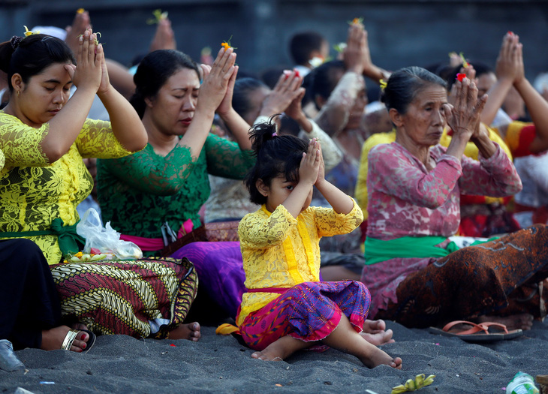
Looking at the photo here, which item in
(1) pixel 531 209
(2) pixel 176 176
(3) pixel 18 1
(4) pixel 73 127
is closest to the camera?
(4) pixel 73 127

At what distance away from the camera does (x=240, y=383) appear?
547 centimetres

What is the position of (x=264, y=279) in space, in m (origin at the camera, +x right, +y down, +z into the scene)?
(-0.05, 0.41, 6.88)

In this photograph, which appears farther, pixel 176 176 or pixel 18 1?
pixel 18 1

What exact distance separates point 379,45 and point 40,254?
2033 centimetres

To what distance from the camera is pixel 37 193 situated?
684cm

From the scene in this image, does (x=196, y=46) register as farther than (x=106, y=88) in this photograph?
Yes

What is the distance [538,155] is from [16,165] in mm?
6262

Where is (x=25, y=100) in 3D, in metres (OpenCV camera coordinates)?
(-1.23, -0.48, 6.80)

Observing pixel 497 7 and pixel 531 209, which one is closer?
pixel 531 209

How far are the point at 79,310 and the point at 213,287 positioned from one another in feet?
5.44

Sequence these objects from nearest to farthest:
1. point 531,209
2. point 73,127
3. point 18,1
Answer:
point 73,127, point 531,209, point 18,1

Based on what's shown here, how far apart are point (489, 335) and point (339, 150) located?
4551mm

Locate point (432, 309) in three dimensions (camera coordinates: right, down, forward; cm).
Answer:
(93, 67, 810)

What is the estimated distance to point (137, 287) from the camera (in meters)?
6.93

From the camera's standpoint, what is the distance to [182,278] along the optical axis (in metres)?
7.59

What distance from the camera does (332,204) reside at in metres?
6.84

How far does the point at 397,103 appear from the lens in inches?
345

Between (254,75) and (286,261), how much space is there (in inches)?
281

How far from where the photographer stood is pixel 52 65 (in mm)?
6812

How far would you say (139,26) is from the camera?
84.1ft

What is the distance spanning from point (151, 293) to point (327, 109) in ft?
16.5

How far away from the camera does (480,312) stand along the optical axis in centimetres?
787
